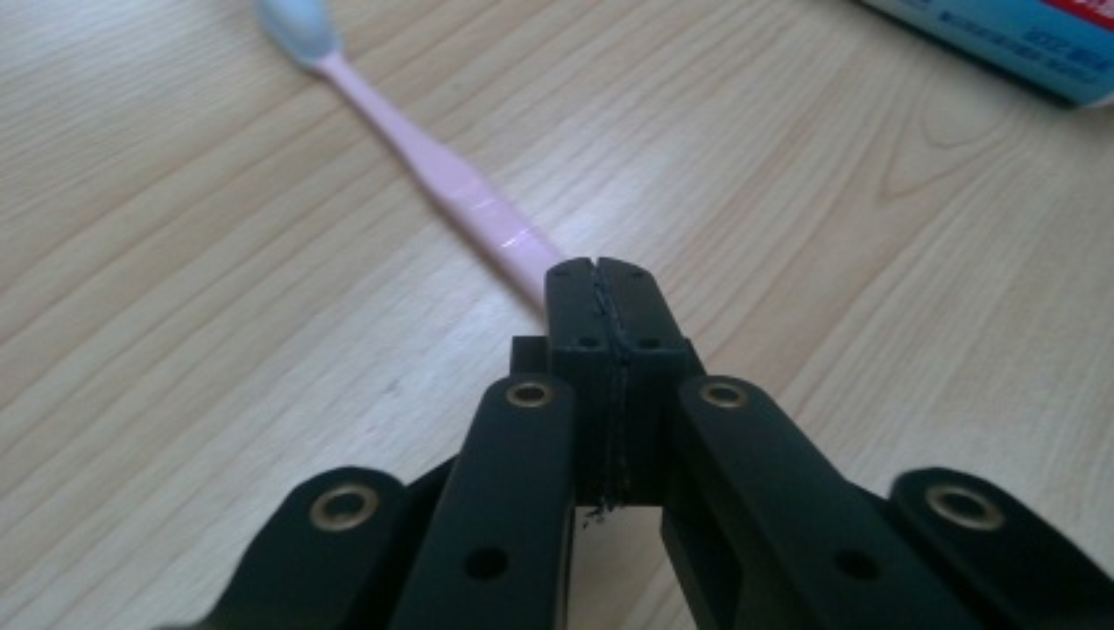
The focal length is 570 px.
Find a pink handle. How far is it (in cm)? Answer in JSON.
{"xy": [484, 216], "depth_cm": 14.3}
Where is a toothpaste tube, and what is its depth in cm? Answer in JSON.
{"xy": [1041, 38], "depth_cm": 16.8}
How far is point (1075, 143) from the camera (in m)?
0.178
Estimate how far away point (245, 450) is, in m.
0.116
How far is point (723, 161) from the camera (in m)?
0.159
